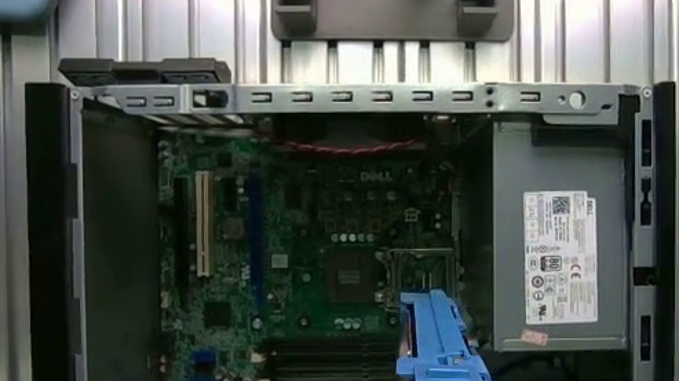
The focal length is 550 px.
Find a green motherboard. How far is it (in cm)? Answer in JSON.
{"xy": [295, 248], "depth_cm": 45.4}
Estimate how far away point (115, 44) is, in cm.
46.7
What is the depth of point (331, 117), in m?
0.31
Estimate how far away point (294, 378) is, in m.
0.45
